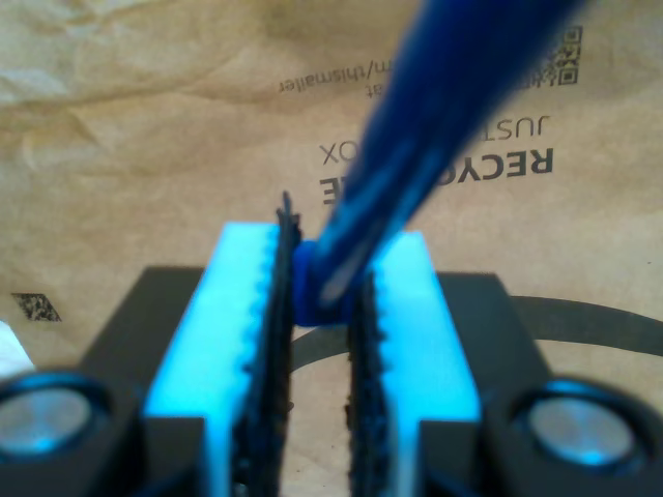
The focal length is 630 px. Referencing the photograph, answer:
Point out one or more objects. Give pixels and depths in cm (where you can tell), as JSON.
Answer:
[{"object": "blue cable", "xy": [435, 115]}, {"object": "brown paper envelope", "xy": [136, 136], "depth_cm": 25.2}]

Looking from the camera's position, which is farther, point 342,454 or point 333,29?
point 342,454

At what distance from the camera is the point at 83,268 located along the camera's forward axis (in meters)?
0.29

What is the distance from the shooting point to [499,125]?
240mm

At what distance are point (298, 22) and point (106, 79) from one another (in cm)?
7.8

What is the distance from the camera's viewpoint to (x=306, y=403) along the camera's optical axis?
32.7 centimetres

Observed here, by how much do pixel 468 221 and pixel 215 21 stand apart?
125mm

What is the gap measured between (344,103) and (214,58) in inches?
1.98

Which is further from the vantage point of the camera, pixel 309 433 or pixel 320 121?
pixel 309 433

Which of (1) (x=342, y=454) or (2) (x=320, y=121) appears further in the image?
(1) (x=342, y=454)

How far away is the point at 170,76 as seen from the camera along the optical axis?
239 mm

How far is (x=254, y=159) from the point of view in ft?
0.83

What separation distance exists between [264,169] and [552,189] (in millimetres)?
115

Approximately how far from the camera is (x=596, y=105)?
0.764ft

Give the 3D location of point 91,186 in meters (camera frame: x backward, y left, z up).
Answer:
(-0.263, 0.102, 0.025)

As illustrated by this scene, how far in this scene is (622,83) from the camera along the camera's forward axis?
22.8 centimetres

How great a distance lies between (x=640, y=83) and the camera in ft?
0.75

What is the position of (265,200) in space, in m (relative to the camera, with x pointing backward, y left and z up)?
(-0.261, 0.030, 0.019)
